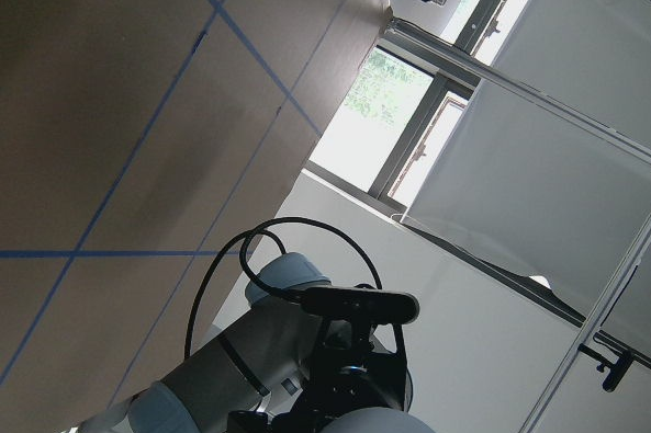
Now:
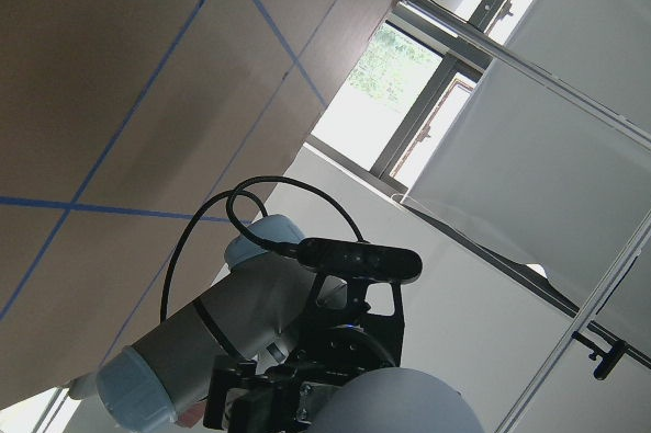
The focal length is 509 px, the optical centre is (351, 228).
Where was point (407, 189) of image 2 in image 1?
[406, 208]
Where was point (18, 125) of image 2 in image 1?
[21, 181]
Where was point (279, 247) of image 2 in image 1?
[280, 292]
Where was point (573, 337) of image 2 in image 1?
[579, 349]
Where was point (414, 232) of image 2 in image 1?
[415, 251]
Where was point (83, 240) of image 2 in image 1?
[88, 285]
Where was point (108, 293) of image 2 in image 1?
[114, 334]
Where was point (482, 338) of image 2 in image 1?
[490, 353]
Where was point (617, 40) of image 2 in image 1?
[603, 50]
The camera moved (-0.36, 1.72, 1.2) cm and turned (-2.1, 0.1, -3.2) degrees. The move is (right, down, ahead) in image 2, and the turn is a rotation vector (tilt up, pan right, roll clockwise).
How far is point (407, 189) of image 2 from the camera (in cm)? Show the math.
Match in image 1: (406, 208)
Lens distortion: small
With the camera's turn undone = (406, 208) rotated by (2.1, -0.1, 3.2) degrees = (407, 192)
Disparity in y = 192 − 189 = 3 px, too small to triangulate
Depth by eye ≈ 271.3 cm
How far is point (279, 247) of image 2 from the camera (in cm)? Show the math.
Match in image 1: (280, 292)
Lens distortion: small
With the camera's turn undone = (280, 292) rotated by (2.1, -0.1, 3.2) degrees = (276, 269)
Disparity in y = 269 − 247 = 22 px
Pixels from centre = 269 − 228 = 41 px
Depth = (focal length × move down − pixels from centre × move ahead) / disparity = (509 × 1.72 − 41 × 1.2) / 22 = (875.48 − 49.2) / 22 = 826.28 / 22 = 37.6 cm
